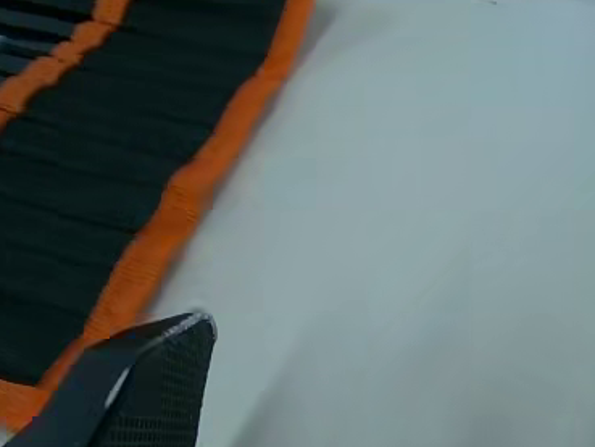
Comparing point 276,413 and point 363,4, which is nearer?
point 276,413

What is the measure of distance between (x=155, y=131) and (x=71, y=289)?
6.1 centimetres

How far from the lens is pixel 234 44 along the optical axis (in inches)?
8.89

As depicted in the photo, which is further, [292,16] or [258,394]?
[292,16]

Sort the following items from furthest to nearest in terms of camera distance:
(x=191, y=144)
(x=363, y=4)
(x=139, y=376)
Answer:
(x=363, y=4), (x=191, y=144), (x=139, y=376)

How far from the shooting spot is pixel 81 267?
15.8 centimetres

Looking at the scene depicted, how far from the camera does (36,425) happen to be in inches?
2.58

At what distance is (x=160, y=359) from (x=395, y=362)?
2.87 inches

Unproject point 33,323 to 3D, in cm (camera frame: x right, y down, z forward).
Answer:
(-5.7, 2.2, 14.6)

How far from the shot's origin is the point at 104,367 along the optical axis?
73 mm

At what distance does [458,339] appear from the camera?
0.468 feet

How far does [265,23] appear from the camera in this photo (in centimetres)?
23.2

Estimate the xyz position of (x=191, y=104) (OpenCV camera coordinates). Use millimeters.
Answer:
(-32, -36, 205)

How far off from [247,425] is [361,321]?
3.6 cm

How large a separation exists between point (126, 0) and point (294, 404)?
0.17 m

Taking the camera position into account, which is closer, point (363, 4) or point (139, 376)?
point (139, 376)

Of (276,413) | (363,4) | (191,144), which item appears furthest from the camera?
(363,4)

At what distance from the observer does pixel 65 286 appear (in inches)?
6.04

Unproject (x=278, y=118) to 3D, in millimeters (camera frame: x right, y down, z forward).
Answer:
(-5, -32, 204)

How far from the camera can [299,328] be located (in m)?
0.15

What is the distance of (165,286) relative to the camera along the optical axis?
156 millimetres

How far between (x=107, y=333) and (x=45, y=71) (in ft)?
0.36

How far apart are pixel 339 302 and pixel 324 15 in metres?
0.14
